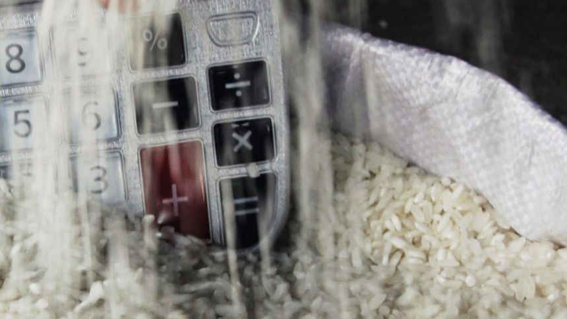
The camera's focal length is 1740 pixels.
Not the length, the width: how wide is the plus key near (176, 187), in centimetres? Number only. -> 1.7
Please tell me the depth of the plus key near (176, 187) as seen from the camera. Report lengths in centimetres. Number only. -> 47.1
